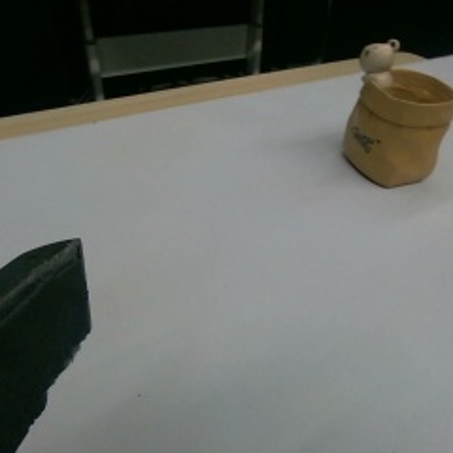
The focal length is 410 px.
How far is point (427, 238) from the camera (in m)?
0.31
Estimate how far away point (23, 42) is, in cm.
125.1
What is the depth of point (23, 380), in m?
0.07
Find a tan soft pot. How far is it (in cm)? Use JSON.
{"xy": [402, 114], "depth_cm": 31.0}
